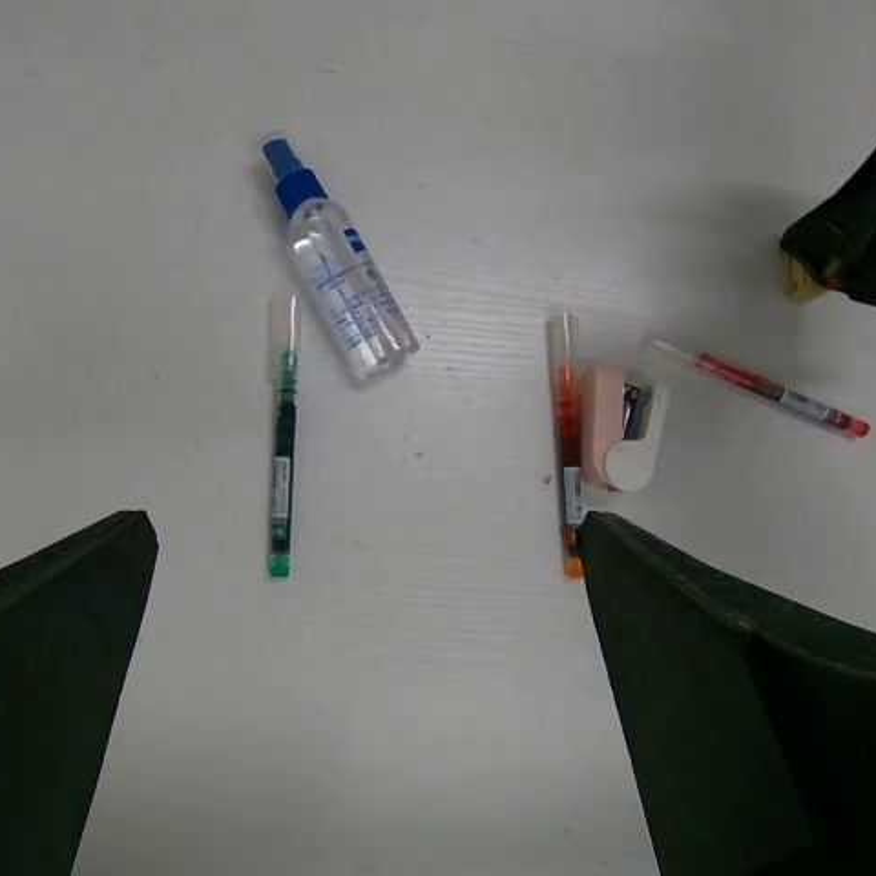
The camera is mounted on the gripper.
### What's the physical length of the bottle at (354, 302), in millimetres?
around 129 mm

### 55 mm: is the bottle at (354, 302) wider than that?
no

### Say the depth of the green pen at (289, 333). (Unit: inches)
The camera is 14.2 in from the green pen at (289, 333).

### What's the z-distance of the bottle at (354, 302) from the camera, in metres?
Estimated at 0.346 m.

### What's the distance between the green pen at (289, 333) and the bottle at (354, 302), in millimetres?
Estimated: 40 mm.

